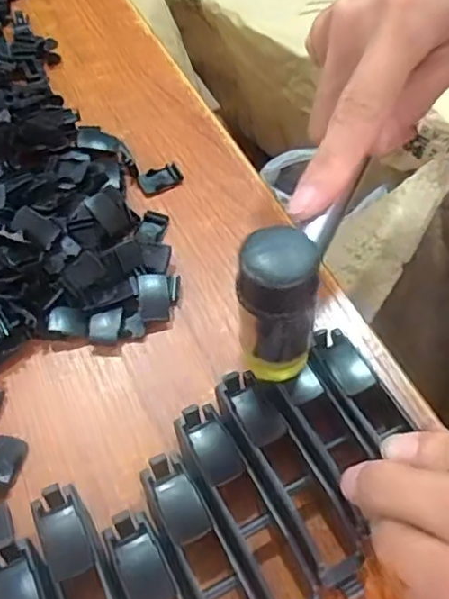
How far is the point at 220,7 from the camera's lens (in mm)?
853

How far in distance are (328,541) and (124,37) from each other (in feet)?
0.952

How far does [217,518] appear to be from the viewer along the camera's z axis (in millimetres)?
192

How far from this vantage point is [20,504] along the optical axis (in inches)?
8.11

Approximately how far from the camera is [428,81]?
0.726 feet

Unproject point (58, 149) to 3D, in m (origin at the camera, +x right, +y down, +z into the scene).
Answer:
(-0.083, -0.073, 0.284)

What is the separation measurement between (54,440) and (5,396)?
2.6 centimetres

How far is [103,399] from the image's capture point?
23.0 cm

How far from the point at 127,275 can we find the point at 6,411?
0.072 meters

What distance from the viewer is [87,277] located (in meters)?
0.244

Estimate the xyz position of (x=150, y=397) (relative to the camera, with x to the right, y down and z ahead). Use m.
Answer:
(-0.030, 0.037, 0.231)

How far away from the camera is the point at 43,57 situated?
32.6 cm

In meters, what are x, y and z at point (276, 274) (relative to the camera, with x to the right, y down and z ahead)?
(0.013, -0.008, 0.171)

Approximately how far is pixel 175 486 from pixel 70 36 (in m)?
0.273

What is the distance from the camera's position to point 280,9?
872 millimetres

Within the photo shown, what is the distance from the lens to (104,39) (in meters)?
0.346

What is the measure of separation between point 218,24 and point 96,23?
0.566 m
